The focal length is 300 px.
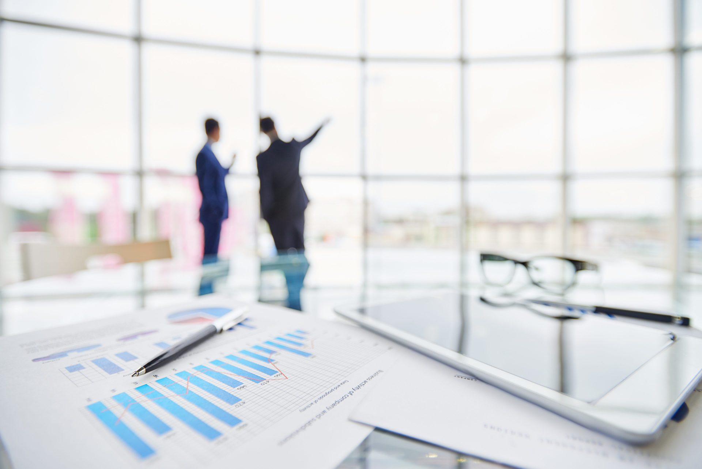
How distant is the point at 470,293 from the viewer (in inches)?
24.9

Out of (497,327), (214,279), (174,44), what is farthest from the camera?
(174,44)

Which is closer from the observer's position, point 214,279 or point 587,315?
point 587,315

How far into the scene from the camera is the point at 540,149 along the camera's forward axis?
3193 mm

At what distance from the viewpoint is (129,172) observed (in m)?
2.73

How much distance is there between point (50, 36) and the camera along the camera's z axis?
2.55 metres

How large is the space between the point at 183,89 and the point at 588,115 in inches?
162

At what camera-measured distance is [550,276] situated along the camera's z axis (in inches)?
34.3

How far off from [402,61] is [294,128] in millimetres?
1333

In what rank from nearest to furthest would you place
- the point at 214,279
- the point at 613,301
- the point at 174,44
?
the point at 613,301
the point at 214,279
the point at 174,44

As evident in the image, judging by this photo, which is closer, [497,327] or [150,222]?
[497,327]

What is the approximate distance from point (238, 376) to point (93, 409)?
0.11 m

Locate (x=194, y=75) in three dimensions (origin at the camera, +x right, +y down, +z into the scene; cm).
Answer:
(-155, -157, 296)

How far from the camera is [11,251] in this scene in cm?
106

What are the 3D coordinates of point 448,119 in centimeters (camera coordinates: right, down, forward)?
(106, -125, 326)

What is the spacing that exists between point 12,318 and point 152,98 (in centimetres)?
284

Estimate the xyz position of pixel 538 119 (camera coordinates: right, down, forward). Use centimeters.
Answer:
(203, -124, 323)

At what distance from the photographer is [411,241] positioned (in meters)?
3.38

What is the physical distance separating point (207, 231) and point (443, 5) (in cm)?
333

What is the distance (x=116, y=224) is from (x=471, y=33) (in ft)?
13.4

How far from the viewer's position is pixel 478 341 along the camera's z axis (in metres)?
0.36

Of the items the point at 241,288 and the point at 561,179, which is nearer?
the point at 241,288

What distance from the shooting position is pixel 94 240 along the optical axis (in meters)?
3.04
